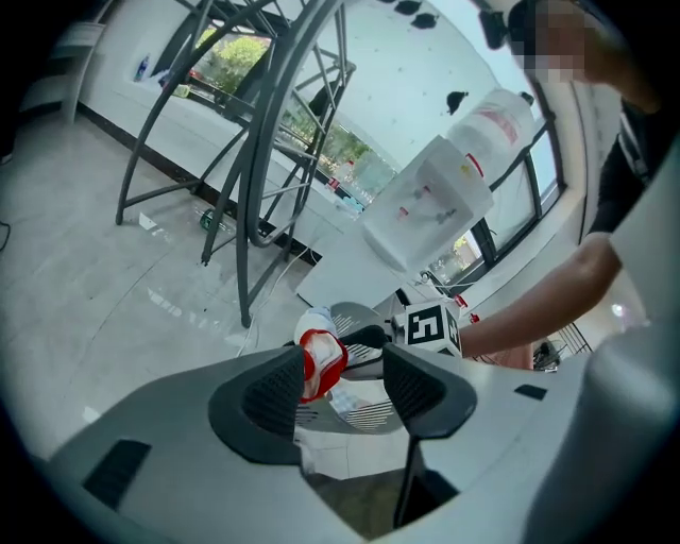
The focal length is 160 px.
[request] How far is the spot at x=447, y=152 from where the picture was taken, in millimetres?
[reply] 371 mm
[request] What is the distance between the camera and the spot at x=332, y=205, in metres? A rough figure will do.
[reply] 0.75 m
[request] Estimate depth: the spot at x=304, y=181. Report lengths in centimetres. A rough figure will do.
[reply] 61 cm
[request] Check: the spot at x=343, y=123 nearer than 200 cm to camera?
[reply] yes
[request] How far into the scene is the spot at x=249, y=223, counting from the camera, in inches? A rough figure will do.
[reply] 11 in
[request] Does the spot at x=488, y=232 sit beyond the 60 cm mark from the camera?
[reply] yes
